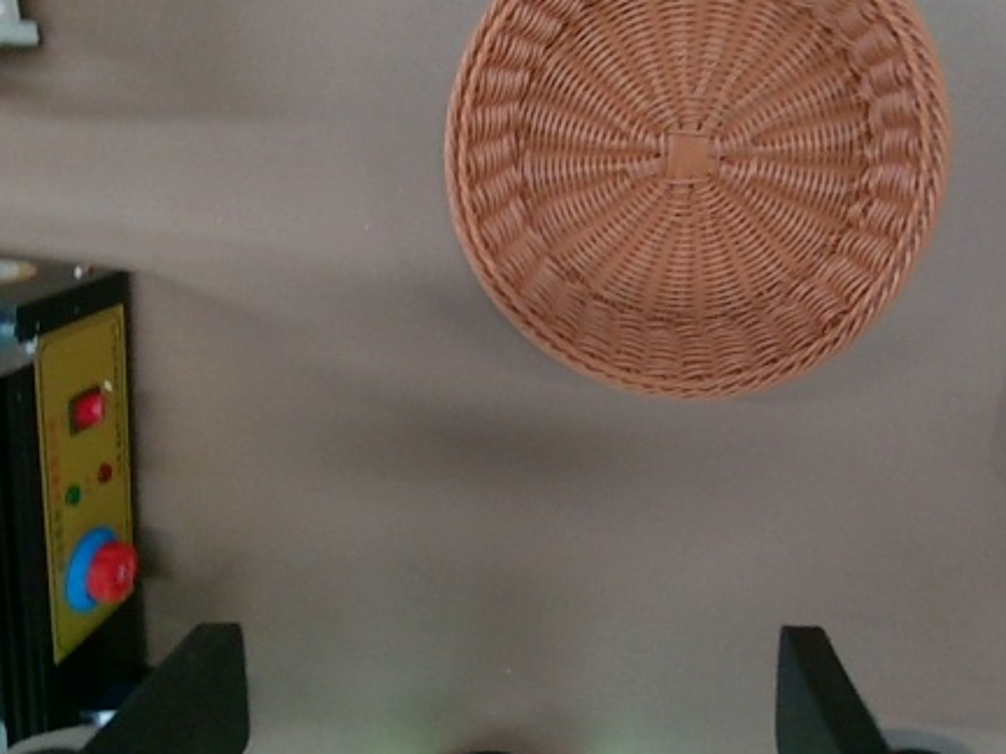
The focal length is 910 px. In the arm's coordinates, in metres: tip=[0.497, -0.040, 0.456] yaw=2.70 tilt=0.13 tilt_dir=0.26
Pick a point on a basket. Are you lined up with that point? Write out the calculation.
Basket: at (697, 138)
Where the gripper would land: (632, 259)
Error right in the picture ~ 0.041 m
Error up in the picture ~ 0.078 m
Picture right, in the arm's axes = (cos(yaw), sin(yaw)) = (cos(2.70), sin(2.70)) = (-0.904, 0.427)
Picture up, in the arm's axes = (-sin(yaw), cos(yaw)) = (-0.427, -0.904)
Move = error right * picture right + error up * picture up = 0.041 * (-0.904, 0.427) + 0.078 * (-0.427, -0.904) = (-0.070, -0.053) m
Goal = tip + move = (0.497, -0.040) + (-0.070, -0.053) = (0.427, -0.093) m
Distance to move = sqrt((-0.070)**2 + (-0.053)**2) = 0.088 m
Lined up (within 0.02 m)? 0.088 >= 0.02, so no
